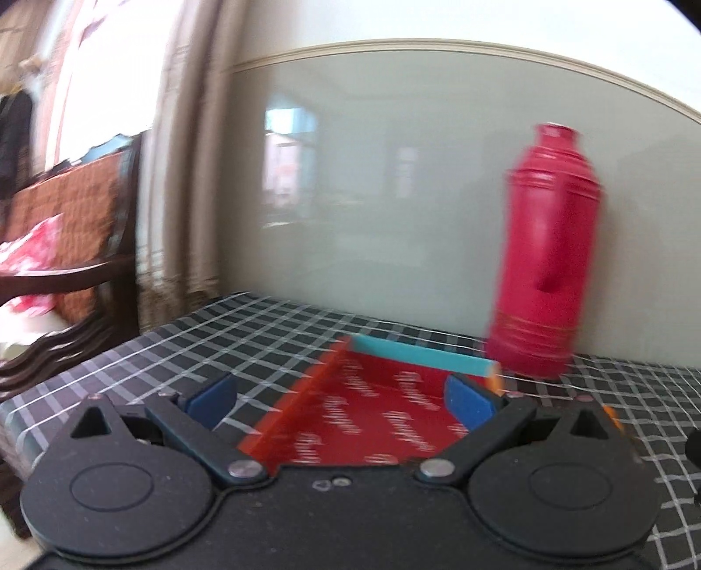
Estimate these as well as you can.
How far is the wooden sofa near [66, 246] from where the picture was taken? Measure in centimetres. 70.2
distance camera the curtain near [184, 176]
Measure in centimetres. 57.3
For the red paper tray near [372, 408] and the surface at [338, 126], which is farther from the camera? surface at [338, 126]
